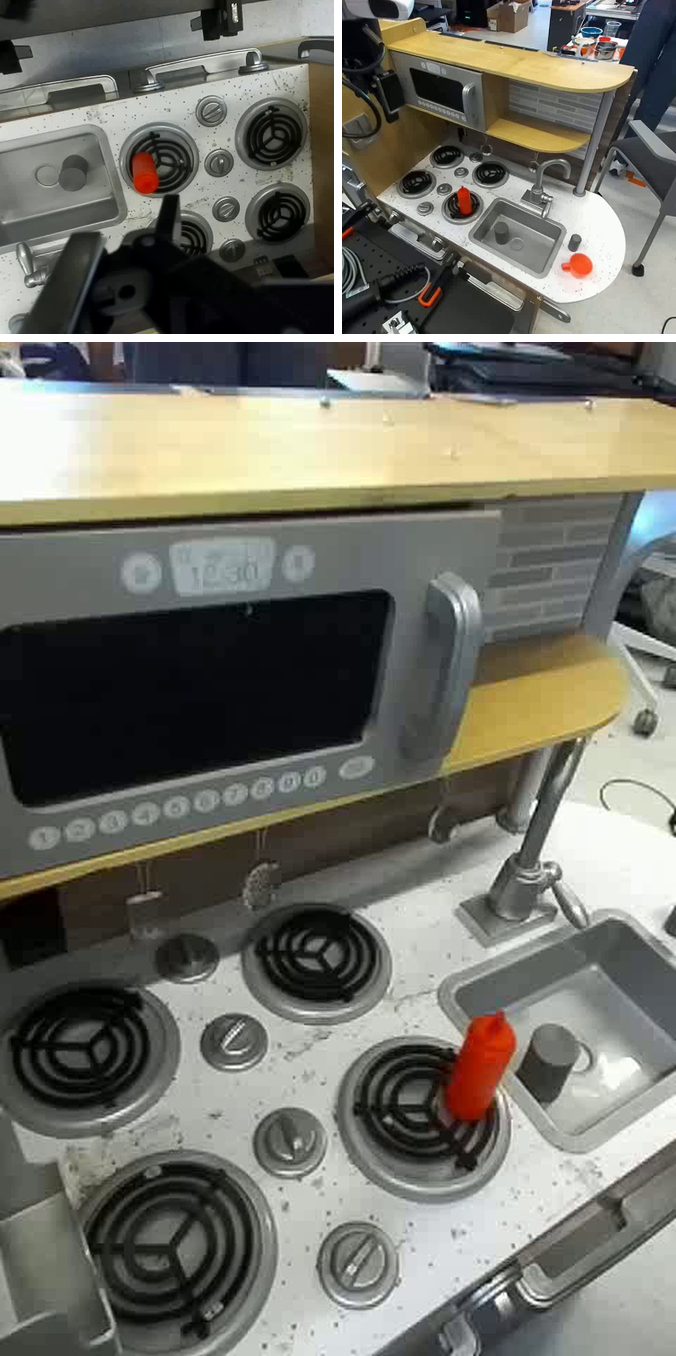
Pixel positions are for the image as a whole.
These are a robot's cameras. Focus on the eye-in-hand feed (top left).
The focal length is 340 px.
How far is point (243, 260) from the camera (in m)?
0.677
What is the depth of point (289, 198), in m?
0.649
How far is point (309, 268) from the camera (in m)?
0.668
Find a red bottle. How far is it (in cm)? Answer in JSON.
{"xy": [144, 172], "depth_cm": 46.8}
